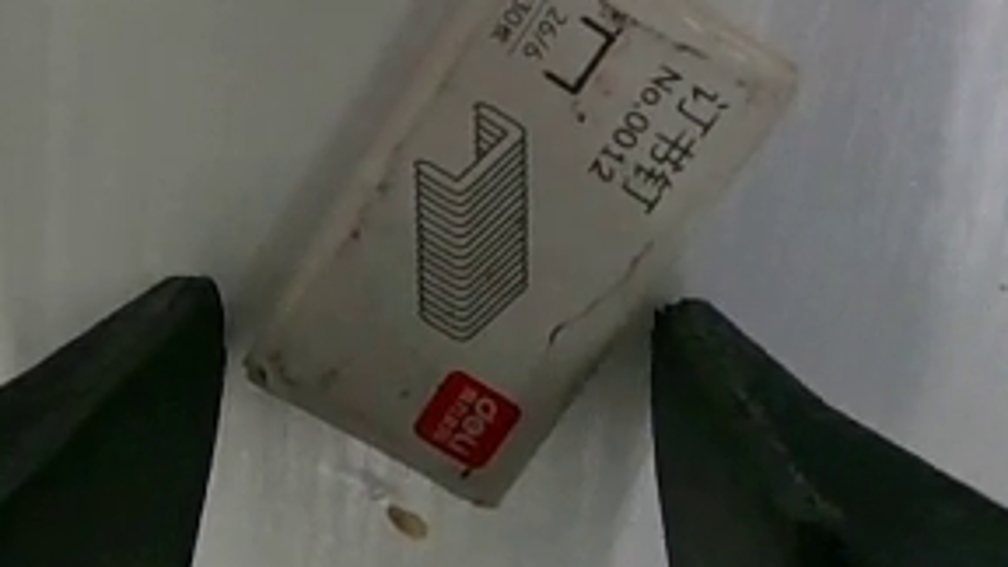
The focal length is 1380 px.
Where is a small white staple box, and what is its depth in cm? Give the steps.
Position in the image: (519, 176)
Opposite edges: (383, 133), (650, 300)
Apparent span = sqrt((650 - 383)^2 + (300 - 133)^2) = 315 px
Physical span ≈ 3.1 cm
Distance = focal length * physical span / apparent span = 1380 * 3.1 / 315 = 13.6 cm
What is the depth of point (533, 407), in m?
0.141
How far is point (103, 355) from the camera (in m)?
0.121
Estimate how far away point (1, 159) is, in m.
0.146
